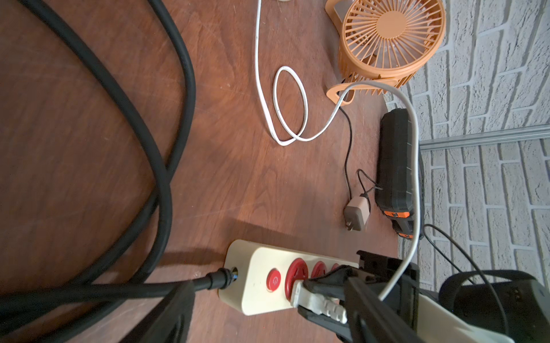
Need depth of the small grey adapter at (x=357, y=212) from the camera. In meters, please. 0.316
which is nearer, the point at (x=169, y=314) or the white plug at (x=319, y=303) point at (x=169, y=314)
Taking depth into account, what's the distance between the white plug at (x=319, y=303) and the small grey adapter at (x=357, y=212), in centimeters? 19.1
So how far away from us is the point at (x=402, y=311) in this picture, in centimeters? 18.6
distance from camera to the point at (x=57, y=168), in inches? 3.4
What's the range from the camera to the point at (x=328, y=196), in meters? 0.292
